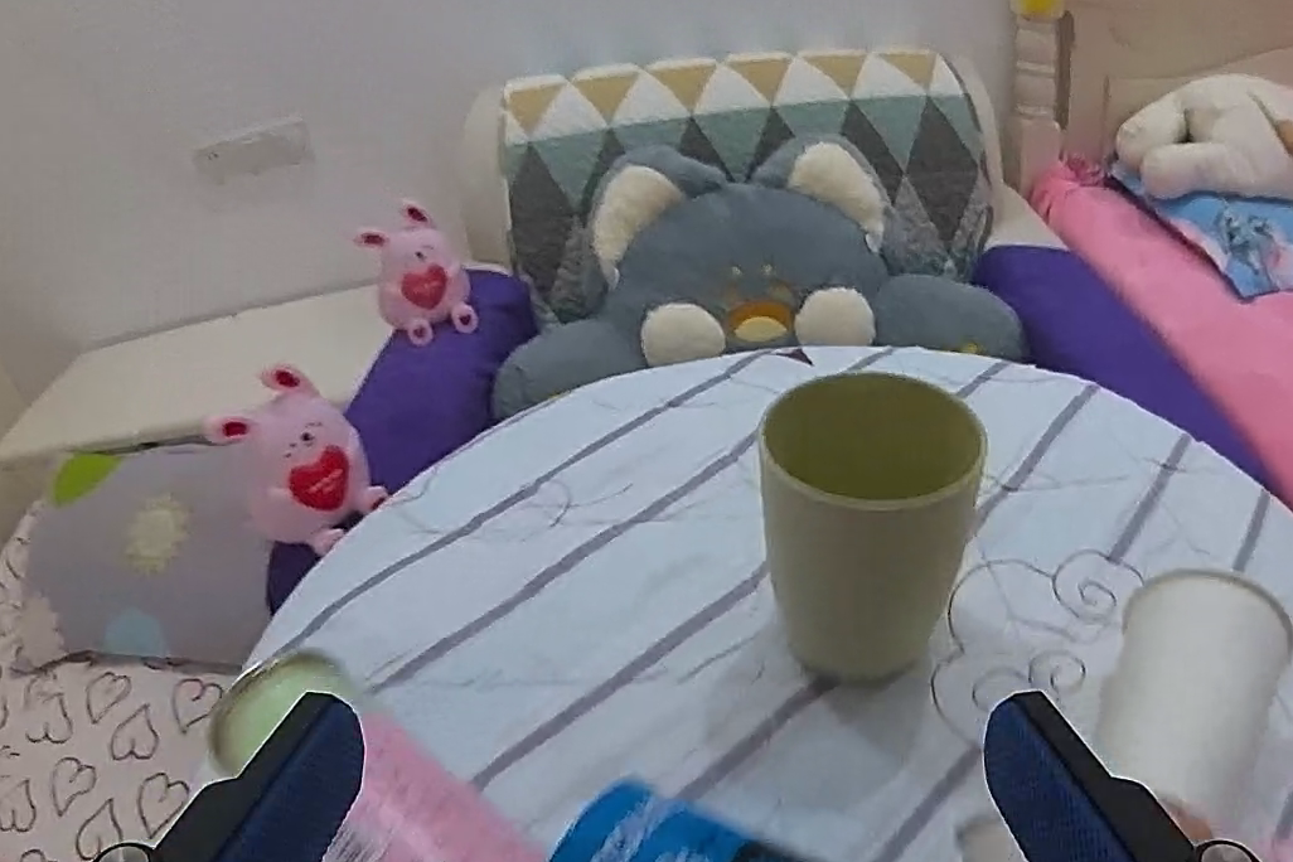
> How wide is the pale green cup where the fingers would close on it (millimetres)?
69
> What depth would a depth sensor at the camera report for the pale green cup (millimetres)?
287
> how big is the pale green cup lengthwise
[millimetres]
116
